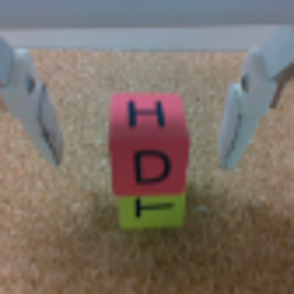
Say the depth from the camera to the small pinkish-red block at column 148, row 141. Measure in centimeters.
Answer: ~15.4 cm
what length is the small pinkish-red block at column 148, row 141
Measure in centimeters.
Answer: ~4.6 cm
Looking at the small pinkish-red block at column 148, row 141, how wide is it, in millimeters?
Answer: ~32 mm
